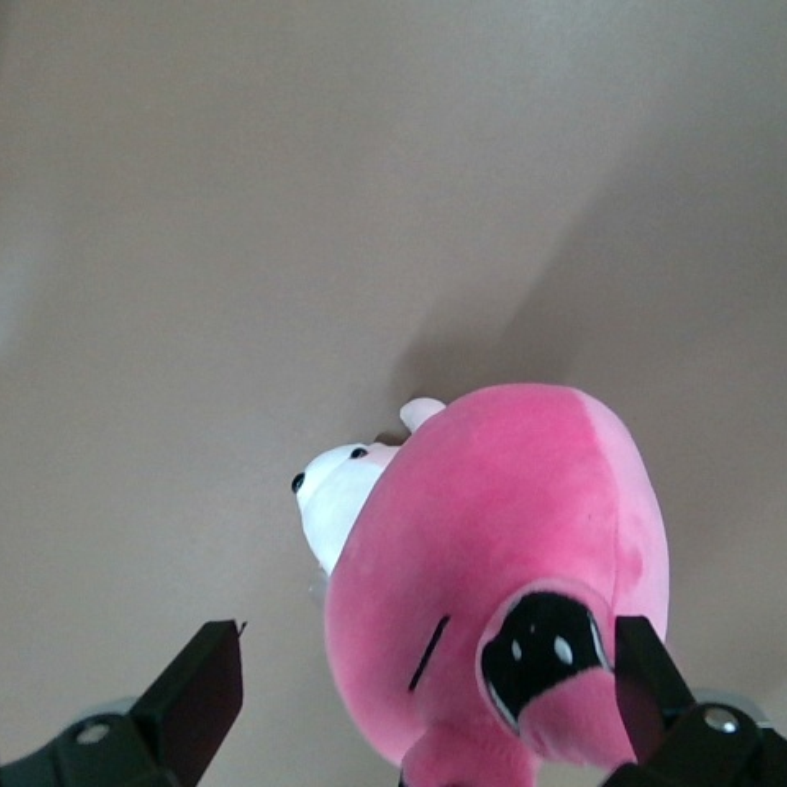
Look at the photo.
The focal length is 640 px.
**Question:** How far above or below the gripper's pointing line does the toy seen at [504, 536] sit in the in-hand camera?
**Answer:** Target offset 5 millimetres up.

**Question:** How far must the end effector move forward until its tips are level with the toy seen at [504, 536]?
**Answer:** Something like 54 millimetres.

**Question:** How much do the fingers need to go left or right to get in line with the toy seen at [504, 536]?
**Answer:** It's 23 millimetres to the right.

